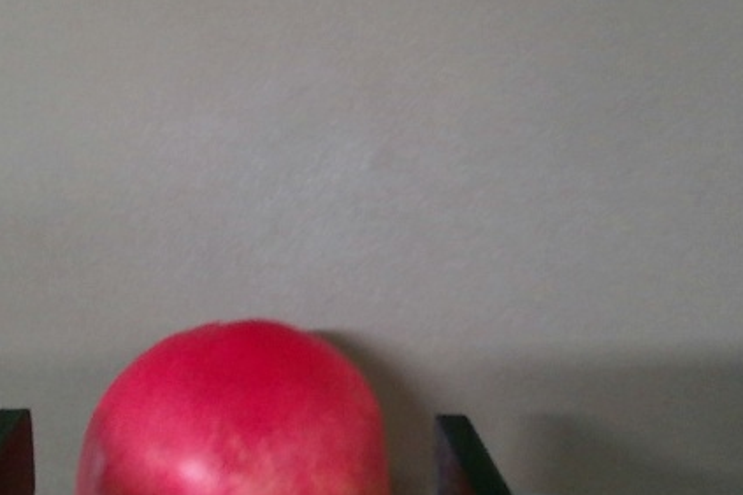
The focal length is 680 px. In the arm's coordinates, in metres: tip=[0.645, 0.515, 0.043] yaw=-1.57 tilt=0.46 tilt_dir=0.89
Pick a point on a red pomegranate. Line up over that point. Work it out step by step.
Red pomegranate: pixel (234, 469)
Where the gripper would land: (239, 429)
Gap right in the image: about 0.011 m
Gap up in the image: about -0.002 m
Image right, in the arm's axes = (cos(yaw), sin(yaw)) = (cos(-1.57), sin(-1.57)) = (0.001, -1.000)
Image up, in the arm's axes = (-sin(yaw), cos(yaw)) = (1.000, 0.001)
Move = gap right * image right + gap up * image up = 0.011 * (0.001, -1.000) + (-0.002) * (1.000, 0.001) = (-0.002, -0.011) m
New position = tip + move = (0.645, 0.515) + (-0.002, -0.011) = (0.643, 0.504) m
Distance to move = sqrt((-0.002)^2 + (-0.011)^2) = 0.011 m
Already lined up (within 0.02 m)? 0.011 < 0.02, so yes
